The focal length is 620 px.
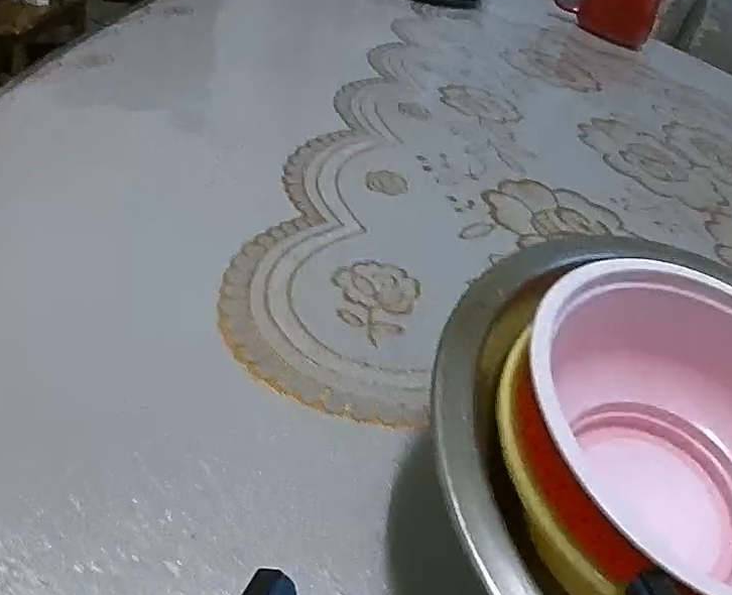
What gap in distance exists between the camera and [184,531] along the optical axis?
0.488ft

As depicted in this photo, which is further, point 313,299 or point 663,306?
point 313,299

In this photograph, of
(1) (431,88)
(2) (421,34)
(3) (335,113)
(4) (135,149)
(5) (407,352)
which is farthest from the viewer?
(2) (421,34)

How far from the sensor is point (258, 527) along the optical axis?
15.4 centimetres

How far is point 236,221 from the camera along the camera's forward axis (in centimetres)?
25.1

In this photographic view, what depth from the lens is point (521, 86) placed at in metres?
0.445

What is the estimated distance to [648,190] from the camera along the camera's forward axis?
359 mm

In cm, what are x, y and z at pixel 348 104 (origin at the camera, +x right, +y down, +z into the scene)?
(-1.3, -11.5, 35.6)

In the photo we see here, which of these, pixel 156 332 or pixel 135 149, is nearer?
pixel 156 332

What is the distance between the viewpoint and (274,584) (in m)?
0.105

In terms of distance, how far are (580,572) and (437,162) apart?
0.245 m

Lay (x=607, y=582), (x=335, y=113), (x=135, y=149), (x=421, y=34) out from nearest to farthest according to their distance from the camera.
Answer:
(x=607, y=582) → (x=135, y=149) → (x=335, y=113) → (x=421, y=34)

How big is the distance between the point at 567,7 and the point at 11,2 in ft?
6.334

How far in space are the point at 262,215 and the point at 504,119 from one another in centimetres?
20.0

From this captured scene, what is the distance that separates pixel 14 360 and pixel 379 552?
5.24 inches

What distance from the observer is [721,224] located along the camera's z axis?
13.82 inches

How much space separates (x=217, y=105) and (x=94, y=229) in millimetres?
126

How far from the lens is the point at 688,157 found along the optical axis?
0.427m

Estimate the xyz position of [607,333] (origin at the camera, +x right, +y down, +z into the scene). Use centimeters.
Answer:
(6.9, 0.9, 17.0)

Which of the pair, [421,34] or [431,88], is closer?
[431,88]

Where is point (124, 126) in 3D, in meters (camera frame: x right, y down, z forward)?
(-0.128, -0.093, 0.302)

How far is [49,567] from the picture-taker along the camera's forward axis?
134mm

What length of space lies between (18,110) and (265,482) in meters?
0.279
